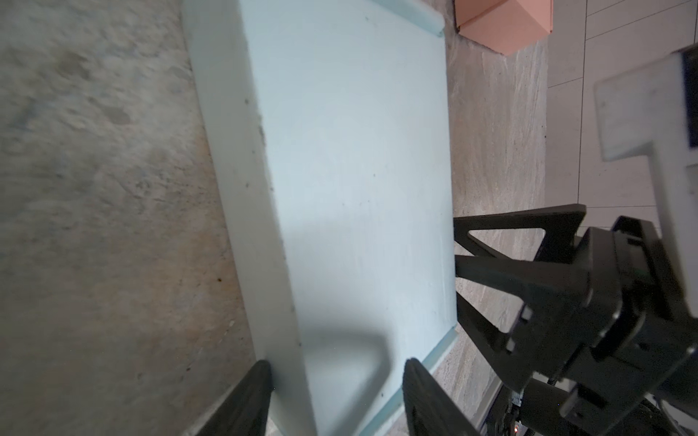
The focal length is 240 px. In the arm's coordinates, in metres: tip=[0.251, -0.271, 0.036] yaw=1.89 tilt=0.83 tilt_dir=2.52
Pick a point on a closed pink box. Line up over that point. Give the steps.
Closed pink box: pixel (502, 23)
Going straight down, the gripper lands at: (335, 373)
Offset right in the image ~ 0.185 m
Offset up in the image ~ 0.218 m
Image right, in the arm's axes = (cos(yaw), sin(yaw)) = (cos(1.89), sin(1.89)) = (-0.314, 0.949)
Image up, in the arm's axes = (-sin(yaw), cos(yaw)) = (-0.949, -0.314)
Move = offset right * image right + offset up * image up = 0.185 * (-0.314, 0.949) + 0.218 * (-0.949, -0.314) = (-0.265, 0.107) m
Goal = tip + move = (0.251, -0.271) + (-0.265, 0.107) = (-0.014, -0.164) m
Length of the move = sqrt((-0.265)**2 + 0.107**2) = 0.286 m
Lined up already (within 0.02 m)? 0.286 >= 0.02, so no
